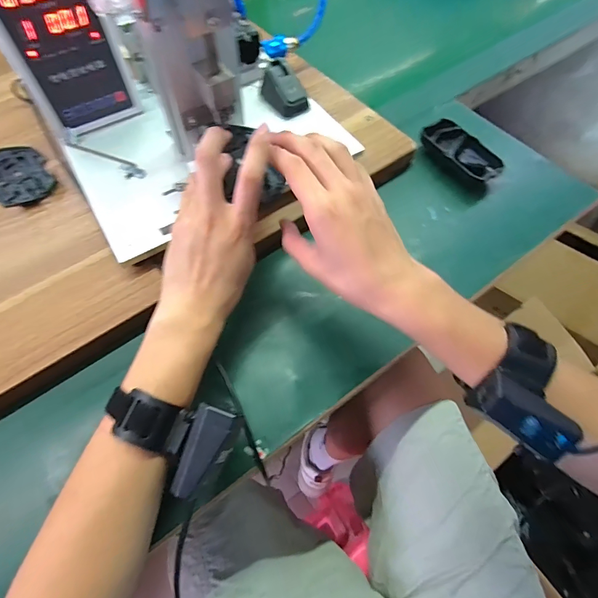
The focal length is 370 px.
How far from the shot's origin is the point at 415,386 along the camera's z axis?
529 millimetres

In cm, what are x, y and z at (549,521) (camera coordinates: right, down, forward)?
(52.2, 46.5, 81.2)

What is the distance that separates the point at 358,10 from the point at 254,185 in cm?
116.1

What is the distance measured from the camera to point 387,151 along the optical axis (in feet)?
1.515

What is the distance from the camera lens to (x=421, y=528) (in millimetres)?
456

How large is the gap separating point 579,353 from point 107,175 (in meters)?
0.882

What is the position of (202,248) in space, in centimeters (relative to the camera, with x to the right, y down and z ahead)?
(-7.9, -4.1, 30.2)

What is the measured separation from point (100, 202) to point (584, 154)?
1.283 meters

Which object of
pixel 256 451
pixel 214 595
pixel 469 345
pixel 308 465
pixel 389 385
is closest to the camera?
pixel 469 345

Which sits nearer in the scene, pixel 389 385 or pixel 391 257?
pixel 391 257

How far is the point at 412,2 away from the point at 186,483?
1.414 m

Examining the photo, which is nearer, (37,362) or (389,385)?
(37,362)

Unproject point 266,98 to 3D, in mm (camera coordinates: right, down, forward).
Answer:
(-42, -256, 476)

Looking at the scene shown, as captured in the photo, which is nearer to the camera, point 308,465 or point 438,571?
point 438,571

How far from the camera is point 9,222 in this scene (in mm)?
409

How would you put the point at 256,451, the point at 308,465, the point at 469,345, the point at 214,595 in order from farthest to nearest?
the point at 308,465, the point at 214,595, the point at 256,451, the point at 469,345

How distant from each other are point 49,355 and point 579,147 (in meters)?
1.353

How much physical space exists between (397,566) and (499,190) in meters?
0.477

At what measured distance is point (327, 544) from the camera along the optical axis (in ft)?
1.677

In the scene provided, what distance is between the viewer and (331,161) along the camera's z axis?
11.58 inches

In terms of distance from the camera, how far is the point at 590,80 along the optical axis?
3.146ft

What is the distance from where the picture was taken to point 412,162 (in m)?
0.494

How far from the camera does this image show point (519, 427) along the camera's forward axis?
0.256 metres
